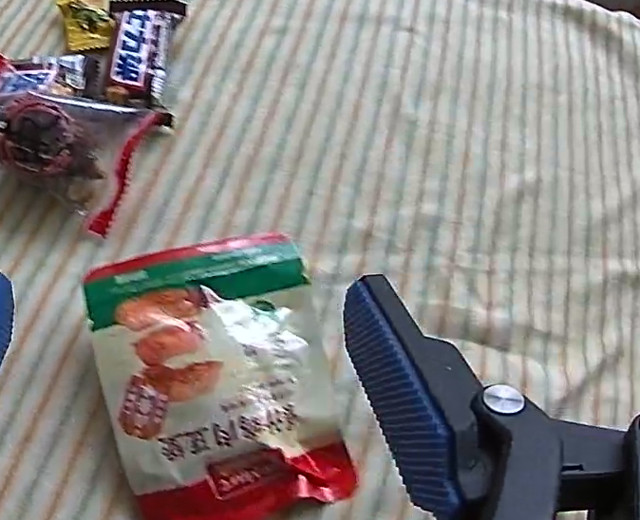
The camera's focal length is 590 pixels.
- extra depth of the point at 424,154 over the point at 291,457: 0.078 m
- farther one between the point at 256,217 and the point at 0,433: the point at 256,217
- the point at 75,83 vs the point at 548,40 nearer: the point at 75,83
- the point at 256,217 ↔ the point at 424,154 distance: 0.081 m
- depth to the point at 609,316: 0.227 m
